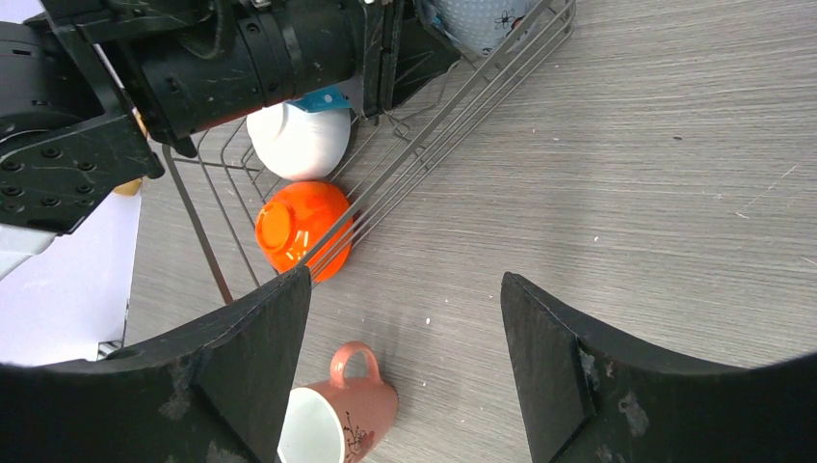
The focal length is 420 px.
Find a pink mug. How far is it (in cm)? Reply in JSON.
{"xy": [341, 409], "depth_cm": 34.3}
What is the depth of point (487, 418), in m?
0.376
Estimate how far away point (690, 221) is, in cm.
30.4
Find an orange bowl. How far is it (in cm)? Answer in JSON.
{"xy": [307, 206], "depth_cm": 41.1}
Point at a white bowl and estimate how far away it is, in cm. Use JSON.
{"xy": [299, 139], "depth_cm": 41.6}
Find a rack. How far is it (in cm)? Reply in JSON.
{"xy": [466, 92], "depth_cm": 40.0}
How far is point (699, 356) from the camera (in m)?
0.296
